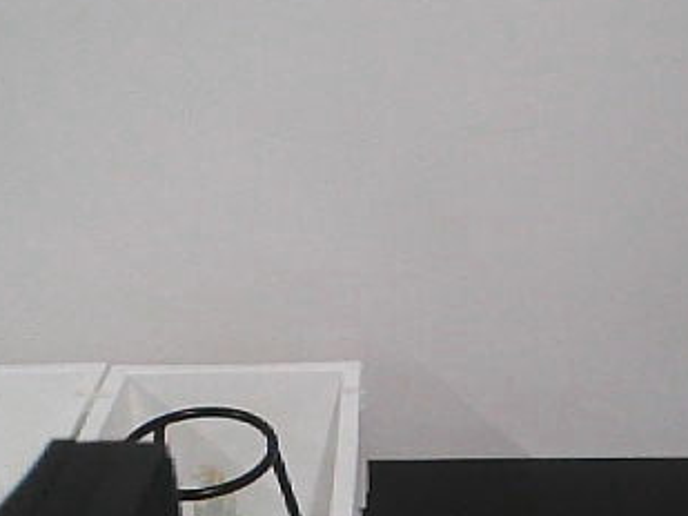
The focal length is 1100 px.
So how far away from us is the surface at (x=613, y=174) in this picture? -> roughly 71.0 cm
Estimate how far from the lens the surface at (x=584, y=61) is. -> roughly 68.2 cm
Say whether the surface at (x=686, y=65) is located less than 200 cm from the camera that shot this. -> yes
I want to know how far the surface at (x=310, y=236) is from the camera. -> roughly 73.9 cm
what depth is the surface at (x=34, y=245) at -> roughly 75.2 cm
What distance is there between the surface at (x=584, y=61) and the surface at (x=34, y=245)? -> roughly 37.8 cm
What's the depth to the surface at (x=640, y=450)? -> roughly 79.2 cm
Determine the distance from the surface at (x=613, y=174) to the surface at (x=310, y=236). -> roughly 20.5 cm
